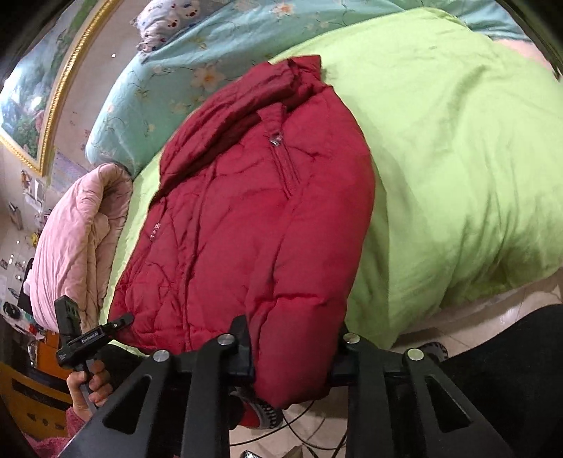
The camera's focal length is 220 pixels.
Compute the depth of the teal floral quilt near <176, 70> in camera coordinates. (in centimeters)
45.6
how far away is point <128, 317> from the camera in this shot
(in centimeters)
26.3
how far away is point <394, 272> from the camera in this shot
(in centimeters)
11.9
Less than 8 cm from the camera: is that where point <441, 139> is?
nope
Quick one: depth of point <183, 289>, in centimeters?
22.4
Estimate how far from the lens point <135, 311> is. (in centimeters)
26.8
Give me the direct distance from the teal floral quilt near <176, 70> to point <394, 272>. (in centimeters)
76.0
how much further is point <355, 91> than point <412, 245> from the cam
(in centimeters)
12.9
